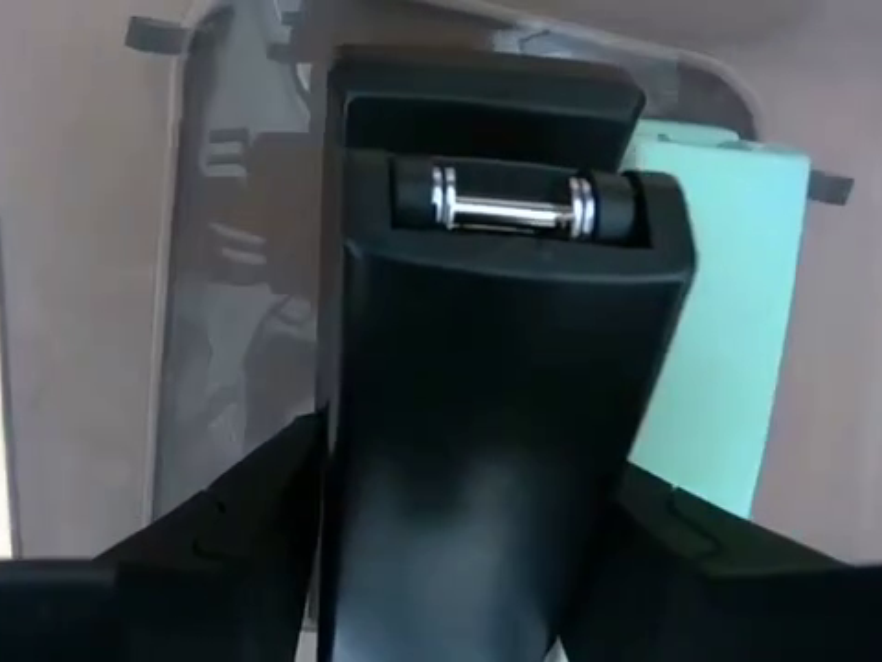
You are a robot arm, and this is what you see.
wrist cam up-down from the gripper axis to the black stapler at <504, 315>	up by 1.5 inches
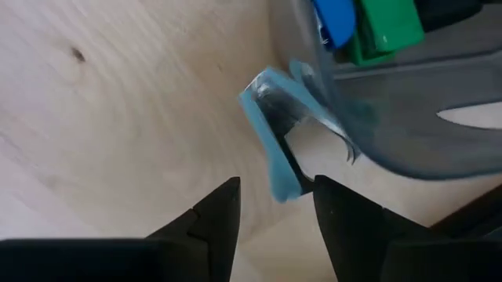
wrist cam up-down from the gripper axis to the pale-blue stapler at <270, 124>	up by 0.9 inches
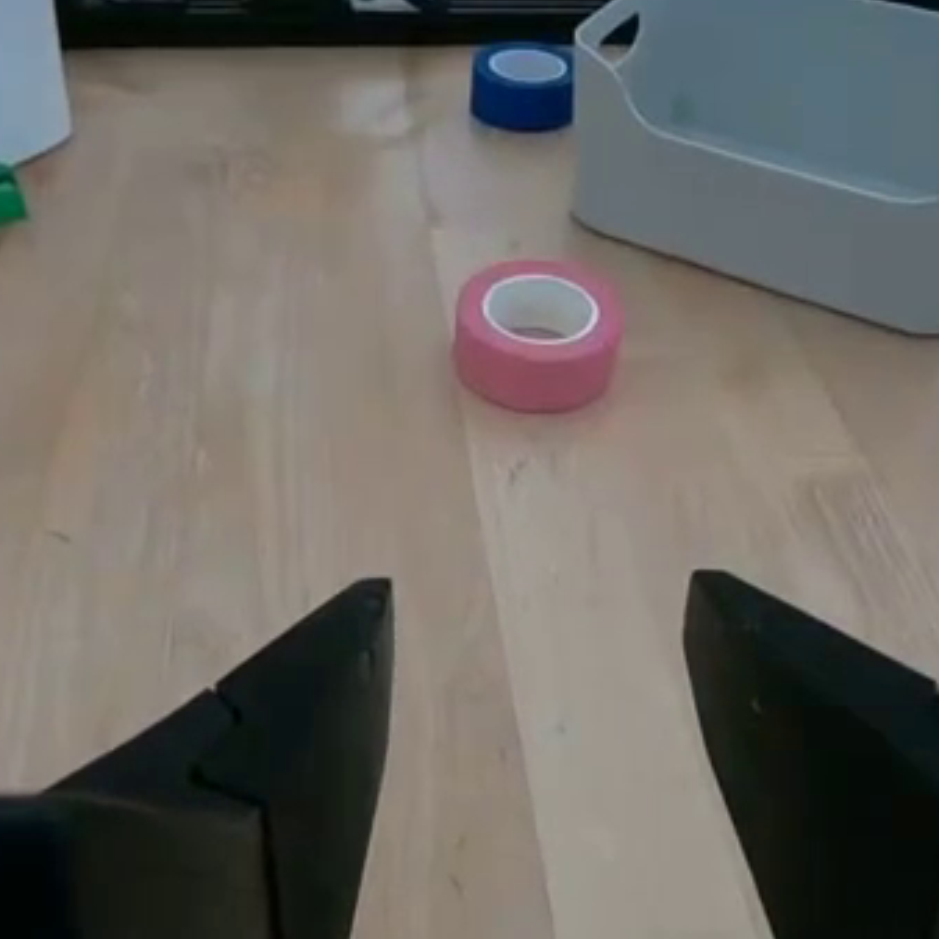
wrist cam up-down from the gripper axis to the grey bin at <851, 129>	up by 2.0 inches
